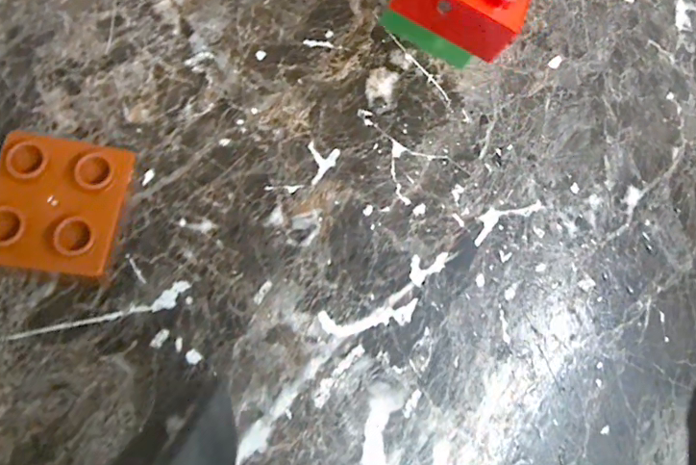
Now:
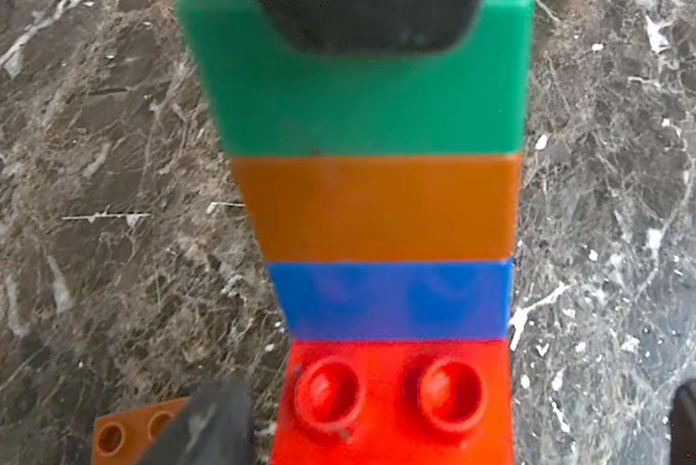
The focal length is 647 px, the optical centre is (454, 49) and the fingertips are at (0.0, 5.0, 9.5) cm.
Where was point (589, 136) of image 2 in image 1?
[600, 77]
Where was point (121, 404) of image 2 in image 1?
[34, 132]
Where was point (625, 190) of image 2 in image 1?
[619, 140]
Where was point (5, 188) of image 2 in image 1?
out of view
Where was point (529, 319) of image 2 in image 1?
[499, 223]
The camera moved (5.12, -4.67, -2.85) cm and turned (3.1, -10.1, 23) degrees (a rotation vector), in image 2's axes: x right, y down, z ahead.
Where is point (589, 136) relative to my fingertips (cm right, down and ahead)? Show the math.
Same point in image 1: (600, 77)
Lens distortion: small
With the camera's turn undone = (600, 77) rotated by (-3.1, 10.1, -23) degrees = (730, 27)
Shift in x = 730 - 589 = 141 px
Pixels from centre = 730 - 454 = 276 px
Depth = (focal length · move right - pixels from centre · move ahead) / shift = (647 · 5.12 - 276 · (-2.85)) / 141 = (3312.64 - (-786.6)) / 141 = 4099.24 / 141 = 29.1 cm
Right of the camera ≈ 6.1 cm
Down from the camera ≈ 3.7 cm
Offset = (right, down, depth) - fingertips = (6.1, 3.7, 29.1) - (0.0, 5.0, 9.5) = (6.1, -1.3, 19.6) cm
Would the fingertips close on that exact spot? no
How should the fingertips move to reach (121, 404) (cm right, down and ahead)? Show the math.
Same point in image 1: (34, 132)
Lens distortion: small, but non-square pixels can throw off triangulation
Depth by eye ≈ 23.4 cm
Right of the camera ≈ -12.0 cm
Down from the camera ≈ 12.0 cm
Offset = (right, down, depth) - fingertips = (-12.0, 12.0, 23.4) - (0.0, 5.0, 9.5) = (-12.0, 7.0, 13.9) cm
Would the fingertips close on that exact spot? no
